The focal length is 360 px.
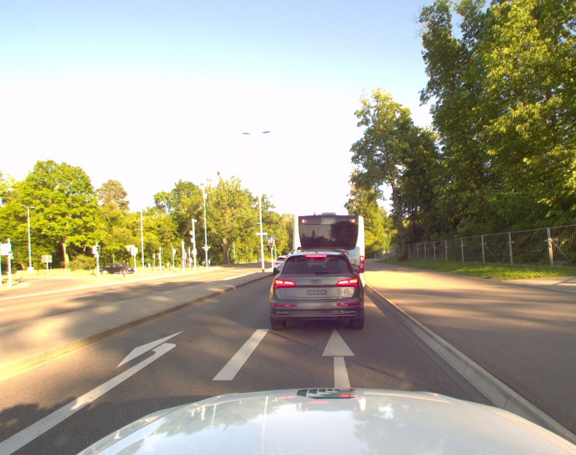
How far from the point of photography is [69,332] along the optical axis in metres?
7.21

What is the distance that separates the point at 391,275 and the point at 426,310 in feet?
40.5

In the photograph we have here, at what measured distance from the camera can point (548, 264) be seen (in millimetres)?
14970

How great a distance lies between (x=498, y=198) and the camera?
64.4ft

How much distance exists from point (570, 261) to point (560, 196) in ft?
11.2

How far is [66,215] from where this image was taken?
74194mm

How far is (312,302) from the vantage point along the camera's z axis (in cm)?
650

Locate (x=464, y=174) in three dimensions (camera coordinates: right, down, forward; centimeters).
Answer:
(1460, -427, 2853)

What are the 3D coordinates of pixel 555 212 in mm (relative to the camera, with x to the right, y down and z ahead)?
(12661, -692, 15832)

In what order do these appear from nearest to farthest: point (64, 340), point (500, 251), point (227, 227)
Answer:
point (64, 340), point (500, 251), point (227, 227)

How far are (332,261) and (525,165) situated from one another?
1898 centimetres

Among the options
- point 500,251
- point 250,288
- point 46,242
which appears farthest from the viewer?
point 46,242

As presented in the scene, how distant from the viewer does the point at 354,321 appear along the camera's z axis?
690 cm

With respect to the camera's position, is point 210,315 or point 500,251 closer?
point 210,315

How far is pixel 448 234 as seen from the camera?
32.3m

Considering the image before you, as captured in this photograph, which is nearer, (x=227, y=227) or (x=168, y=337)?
(x=168, y=337)

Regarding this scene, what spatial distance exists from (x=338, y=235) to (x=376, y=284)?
4.00 metres

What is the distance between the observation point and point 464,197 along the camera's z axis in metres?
27.3

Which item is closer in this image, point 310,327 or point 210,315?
point 310,327

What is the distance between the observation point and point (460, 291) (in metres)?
10.6

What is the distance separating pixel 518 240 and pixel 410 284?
35.9 feet

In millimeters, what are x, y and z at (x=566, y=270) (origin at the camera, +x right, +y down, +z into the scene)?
(11285, 1712, 13361)

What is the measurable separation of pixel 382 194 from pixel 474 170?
16.3 metres
